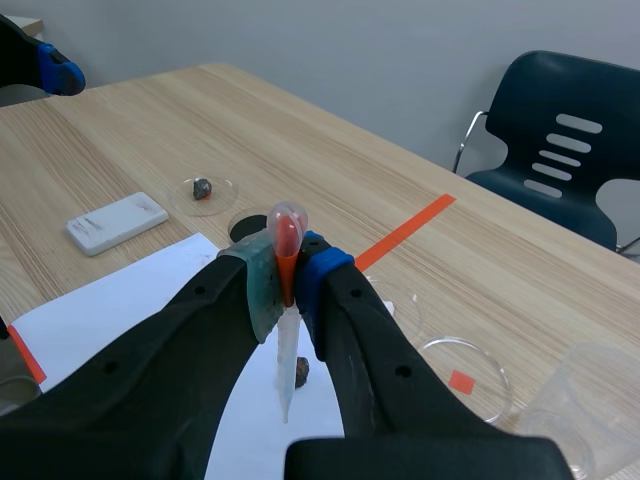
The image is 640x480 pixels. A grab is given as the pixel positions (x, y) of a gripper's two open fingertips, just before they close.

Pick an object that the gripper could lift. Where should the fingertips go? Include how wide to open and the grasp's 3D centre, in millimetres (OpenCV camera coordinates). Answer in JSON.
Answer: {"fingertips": [[187, 188], [217, 196]], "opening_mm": 46, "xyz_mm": [-169, -62, 533]}

